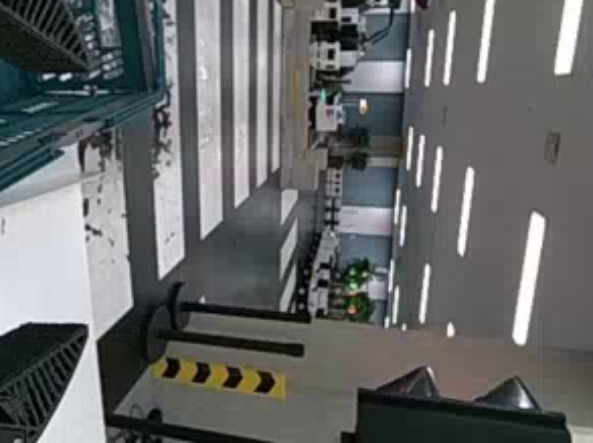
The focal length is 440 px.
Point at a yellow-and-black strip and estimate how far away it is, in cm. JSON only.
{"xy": [203, 375], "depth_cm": 254.5}
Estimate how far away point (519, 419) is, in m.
1.525
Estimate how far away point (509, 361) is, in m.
2.646
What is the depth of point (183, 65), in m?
2.799
